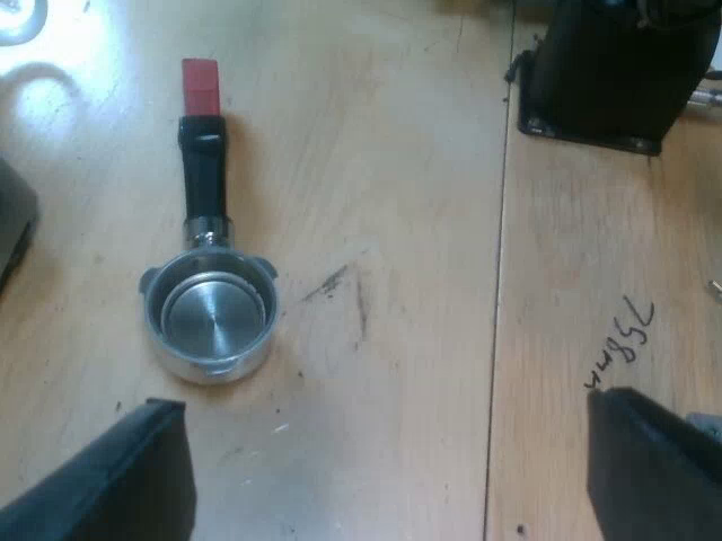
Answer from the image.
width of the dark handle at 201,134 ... 2 cm
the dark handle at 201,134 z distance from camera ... 38 cm
